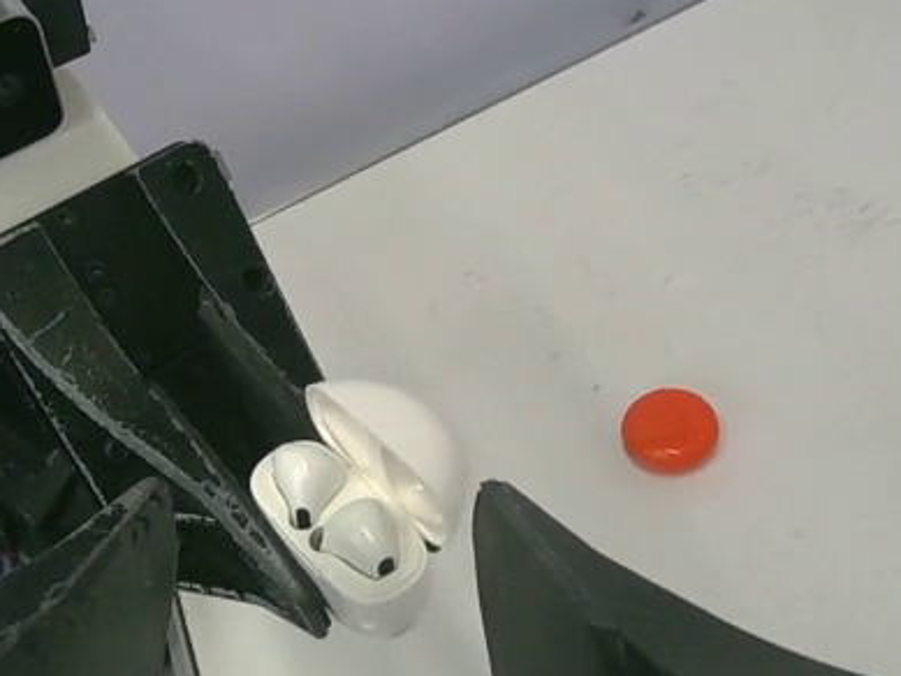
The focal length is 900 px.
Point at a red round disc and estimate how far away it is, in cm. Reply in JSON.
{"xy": [668, 429], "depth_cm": 47.2}
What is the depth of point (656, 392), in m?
0.486
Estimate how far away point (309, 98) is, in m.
0.759
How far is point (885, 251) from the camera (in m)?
0.519
